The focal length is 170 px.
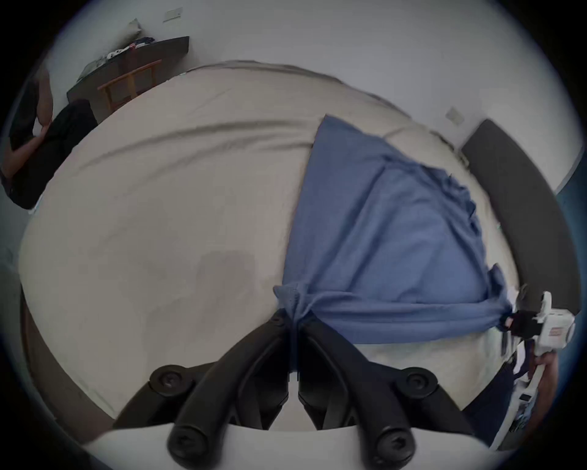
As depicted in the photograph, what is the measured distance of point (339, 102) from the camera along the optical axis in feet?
1.61

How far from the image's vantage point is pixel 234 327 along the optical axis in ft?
0.46

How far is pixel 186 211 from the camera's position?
0.589ft

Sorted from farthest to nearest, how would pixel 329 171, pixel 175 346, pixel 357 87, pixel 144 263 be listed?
pixel 357 87
pixel 329 171
pixel 144 263
pixel 175 346

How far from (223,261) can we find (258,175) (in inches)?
5.04

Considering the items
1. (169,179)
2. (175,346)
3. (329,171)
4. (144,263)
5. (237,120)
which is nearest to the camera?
(175,346)

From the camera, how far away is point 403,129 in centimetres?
55.6

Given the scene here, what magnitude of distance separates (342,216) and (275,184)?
9.9cm

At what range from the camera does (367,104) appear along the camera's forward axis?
60.9 centimetres

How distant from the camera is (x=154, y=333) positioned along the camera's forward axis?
0.11m

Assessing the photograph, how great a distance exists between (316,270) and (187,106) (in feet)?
1.60

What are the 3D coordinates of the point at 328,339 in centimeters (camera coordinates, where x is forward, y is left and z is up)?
(7.5, -1.7, -5.1)

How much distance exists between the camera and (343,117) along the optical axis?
0.41 metres

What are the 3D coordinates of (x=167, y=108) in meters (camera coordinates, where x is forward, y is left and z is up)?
(0.295, 0.335, 0.338)

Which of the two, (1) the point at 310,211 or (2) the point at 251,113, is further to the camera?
(2) the point at 251,113

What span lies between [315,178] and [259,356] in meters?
0.23

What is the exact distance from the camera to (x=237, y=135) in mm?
265

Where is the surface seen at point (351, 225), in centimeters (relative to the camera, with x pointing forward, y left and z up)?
(21.6, -7.4, 1.3)

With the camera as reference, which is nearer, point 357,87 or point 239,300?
point 239,300

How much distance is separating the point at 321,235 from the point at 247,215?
0.293 feet

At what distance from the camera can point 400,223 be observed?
24.2 centimetres

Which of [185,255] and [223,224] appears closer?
[185,255]

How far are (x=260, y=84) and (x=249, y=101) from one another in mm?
216
